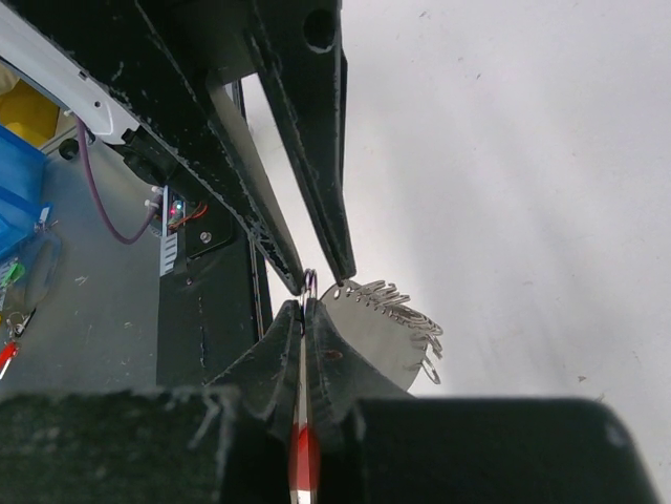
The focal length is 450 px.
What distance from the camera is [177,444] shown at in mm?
30

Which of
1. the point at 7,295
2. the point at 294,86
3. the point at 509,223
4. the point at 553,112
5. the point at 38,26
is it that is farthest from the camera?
the point at 7,295

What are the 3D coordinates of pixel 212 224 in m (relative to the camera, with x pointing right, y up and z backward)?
(-0.150, 0.033, -0.539)

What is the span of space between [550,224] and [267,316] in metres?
0.27

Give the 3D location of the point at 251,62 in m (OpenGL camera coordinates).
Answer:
(-0.020, 0.043, -0.103)

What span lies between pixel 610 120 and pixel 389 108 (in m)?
0.21

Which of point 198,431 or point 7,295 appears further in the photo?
point 7,295

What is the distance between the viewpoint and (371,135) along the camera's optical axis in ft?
1.63

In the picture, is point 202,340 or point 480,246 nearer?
point 480,246

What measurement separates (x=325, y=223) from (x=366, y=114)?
16.20 inches

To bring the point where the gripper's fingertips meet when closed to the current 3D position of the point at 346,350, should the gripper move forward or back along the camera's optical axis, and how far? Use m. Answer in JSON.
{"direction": "back", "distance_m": 0.050}

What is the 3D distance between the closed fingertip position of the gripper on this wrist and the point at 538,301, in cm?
26.2

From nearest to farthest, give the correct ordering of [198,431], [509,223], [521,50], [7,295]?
[198,431] → [509,223] → [521,50] → [7,295]

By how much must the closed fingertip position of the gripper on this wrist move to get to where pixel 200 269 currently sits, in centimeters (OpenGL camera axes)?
(-14.8, -0.1, -37.4)

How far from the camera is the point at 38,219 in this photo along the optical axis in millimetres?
739

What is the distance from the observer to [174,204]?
0.59 m

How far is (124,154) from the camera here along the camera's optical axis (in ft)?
1.57

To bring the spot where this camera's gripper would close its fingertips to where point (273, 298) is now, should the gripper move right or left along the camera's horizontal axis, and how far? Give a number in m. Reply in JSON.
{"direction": "left", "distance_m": 0.054}

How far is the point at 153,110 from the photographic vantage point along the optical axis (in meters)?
0.10

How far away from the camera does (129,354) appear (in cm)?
51.9

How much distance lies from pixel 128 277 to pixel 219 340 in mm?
198

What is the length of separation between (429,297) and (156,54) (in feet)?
1.08

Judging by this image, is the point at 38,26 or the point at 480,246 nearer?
the point at 38,26

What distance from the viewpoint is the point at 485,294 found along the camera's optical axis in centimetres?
37.1

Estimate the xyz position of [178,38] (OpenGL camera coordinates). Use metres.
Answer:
(-0.034, 0.046, -0.096)

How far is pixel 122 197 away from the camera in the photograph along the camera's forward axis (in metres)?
0.67

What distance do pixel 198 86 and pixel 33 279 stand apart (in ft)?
2.42
